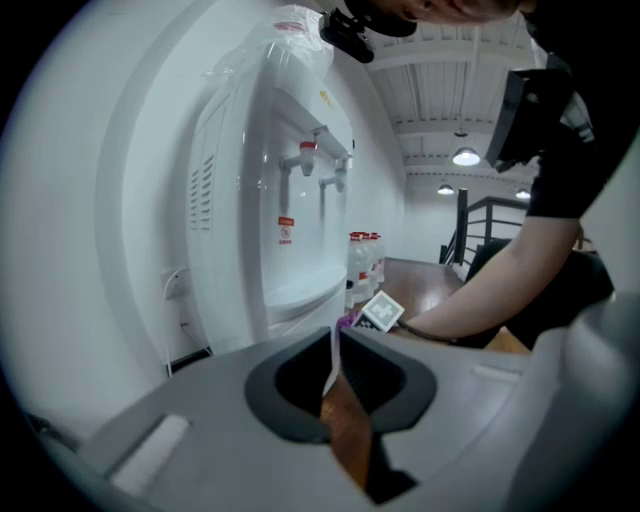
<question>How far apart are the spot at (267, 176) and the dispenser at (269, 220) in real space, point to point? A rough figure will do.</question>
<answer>About 6 centimeters.</answer>
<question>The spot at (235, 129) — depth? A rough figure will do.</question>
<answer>About 13 centimeters.</answer>
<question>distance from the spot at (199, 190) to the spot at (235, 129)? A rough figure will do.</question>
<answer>About 13 centimeters.</answer>
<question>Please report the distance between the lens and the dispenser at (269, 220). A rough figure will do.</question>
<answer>About 20 centimeters.</answer>
